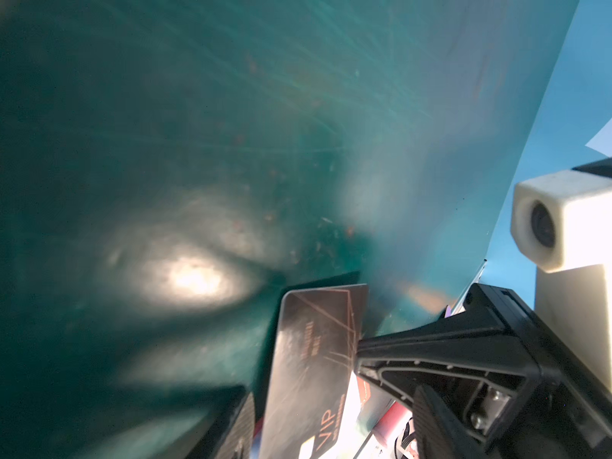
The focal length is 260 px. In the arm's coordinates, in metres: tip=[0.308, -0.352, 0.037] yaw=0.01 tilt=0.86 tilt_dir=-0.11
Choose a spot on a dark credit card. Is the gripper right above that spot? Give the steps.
Dark credit card: pixel (318, 329)
Where the gripper would land: (301, 358)
Error right in the image ≈ 0.011 m
Error up in the image ≈ 0.006 m
Image right, in the arm's axes = (cos(yaw), sin(yaw)) = (cos(0.01), sin(0.01)) = (1.000, 0.010)
Image up, in the arm's axes = (-sin(yaw), cos(yaw)) = (-0.010, 1.000)
Move = error right · image right + error up · image up = 0.011 · (1.000, 0.010) + 0.006 · (-0.010, 1.000) = (0.011, 0.006) m
Target = tip + move = (0.308, -0.352) + (0.011, 0.006) = (0.319, -0.346) m
Distance to move = √(0.011² + 0.006²) = 0.013 m
Lined up (within 0.02 m)? 0.013 < 0.02, so yes
